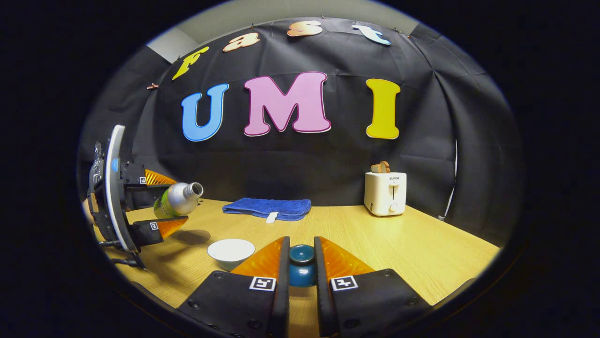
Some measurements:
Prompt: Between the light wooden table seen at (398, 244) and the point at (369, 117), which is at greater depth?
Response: The point at (369, 117) is further away.

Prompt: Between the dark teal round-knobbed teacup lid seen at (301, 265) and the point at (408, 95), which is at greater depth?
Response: The point at (408, 95) is further away.

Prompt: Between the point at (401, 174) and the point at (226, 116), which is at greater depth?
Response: The point at (226, 116) is further away.

